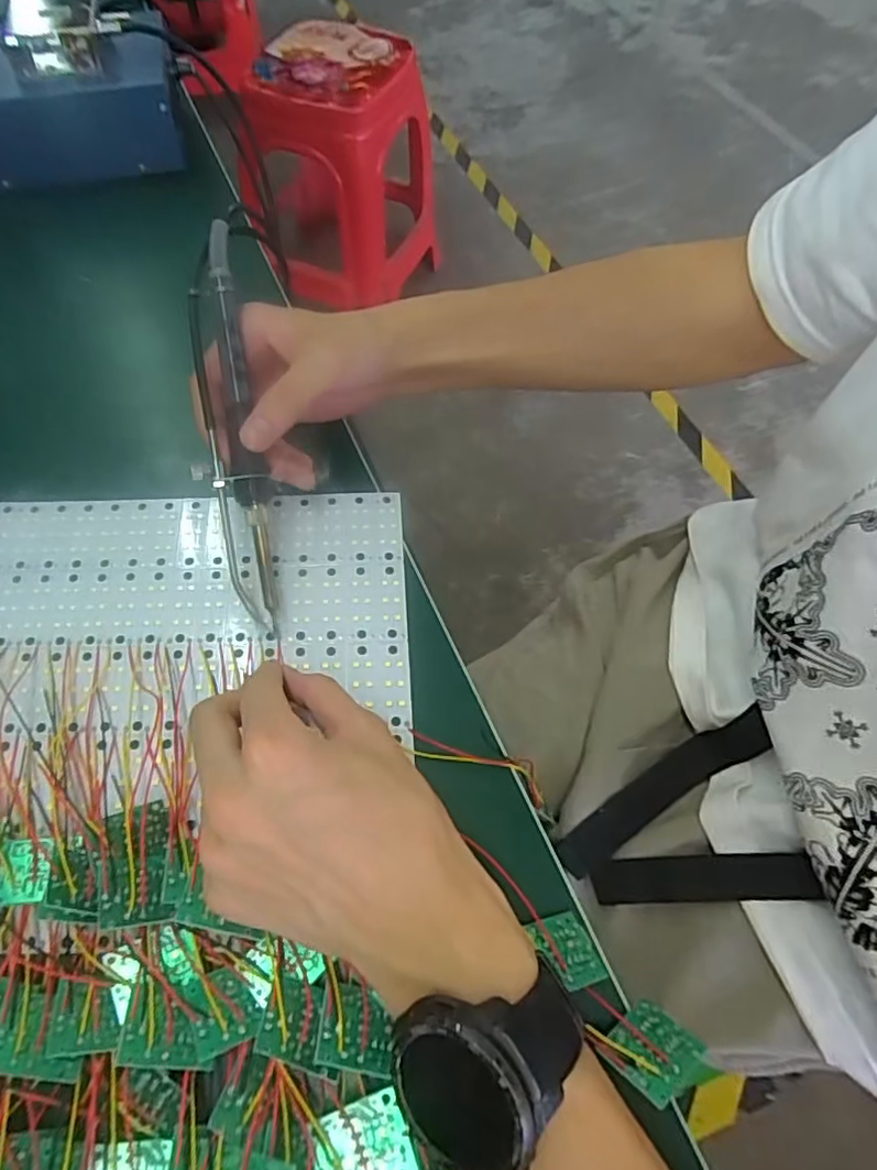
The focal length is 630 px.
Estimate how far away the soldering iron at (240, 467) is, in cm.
32.2
